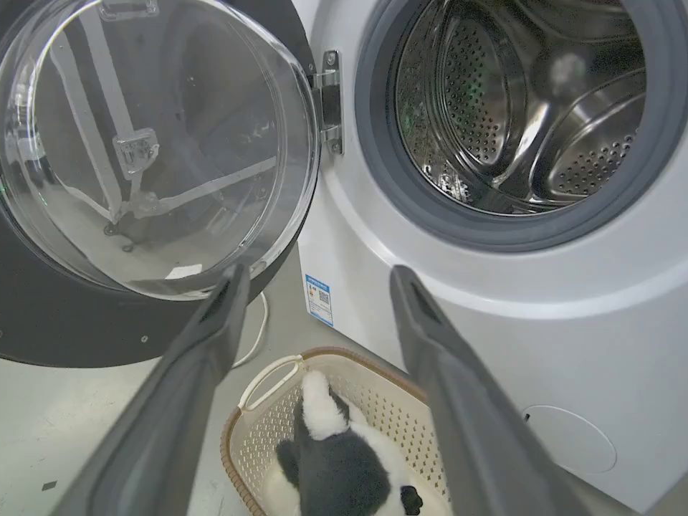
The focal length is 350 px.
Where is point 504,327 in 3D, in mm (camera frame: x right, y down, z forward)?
(202, 88, 463)

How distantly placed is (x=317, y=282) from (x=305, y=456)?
0.325 metres

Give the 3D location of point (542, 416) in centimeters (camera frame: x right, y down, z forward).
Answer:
(26.5, 21.1, 48.9)

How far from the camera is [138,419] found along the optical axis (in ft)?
0.200

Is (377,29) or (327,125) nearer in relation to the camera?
(377,29)

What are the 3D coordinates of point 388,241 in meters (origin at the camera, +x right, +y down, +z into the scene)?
(0.068, -0.027, 0.553)

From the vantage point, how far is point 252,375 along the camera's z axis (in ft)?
2.235

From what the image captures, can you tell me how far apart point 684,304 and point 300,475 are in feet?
1.483

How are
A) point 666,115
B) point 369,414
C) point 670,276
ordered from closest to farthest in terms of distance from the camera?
point 666,115 < point 670,276 < point 369,414

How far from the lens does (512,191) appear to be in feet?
2.533

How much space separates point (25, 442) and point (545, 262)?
0.881 meters

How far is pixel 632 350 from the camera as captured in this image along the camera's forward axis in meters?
0.375

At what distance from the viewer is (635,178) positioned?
327mm

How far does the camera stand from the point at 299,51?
1.406 ft

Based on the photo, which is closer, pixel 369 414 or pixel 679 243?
pixel 679 243

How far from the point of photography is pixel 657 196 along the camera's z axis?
1.058ft

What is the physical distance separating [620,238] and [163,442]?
422 mm

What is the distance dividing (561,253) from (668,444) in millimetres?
238

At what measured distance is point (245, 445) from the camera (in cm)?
46.8

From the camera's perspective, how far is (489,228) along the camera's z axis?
0.439 m

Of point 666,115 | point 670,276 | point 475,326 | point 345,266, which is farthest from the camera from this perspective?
point 345,266

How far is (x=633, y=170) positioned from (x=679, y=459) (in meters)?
0.322

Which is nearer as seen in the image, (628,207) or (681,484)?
(628,207)
